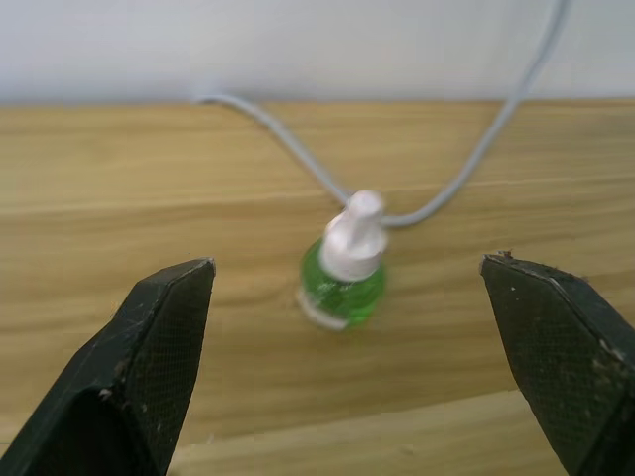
What distance is the surface at 470,84 from the camera at (inches)?
13.9 inches.
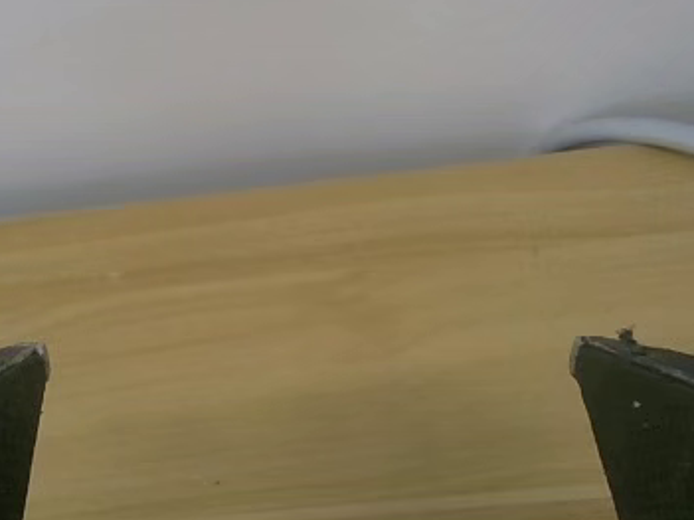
What distance is the surface at 358,10 from the camera at (inches)?
9.0 inches.
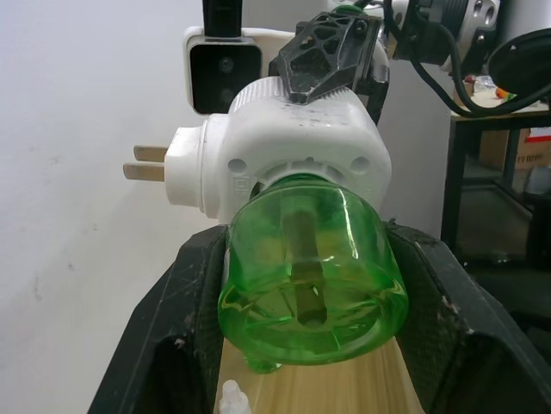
What distance is the surface at 193,163 from the camera at (inches)?
4.3 inches.
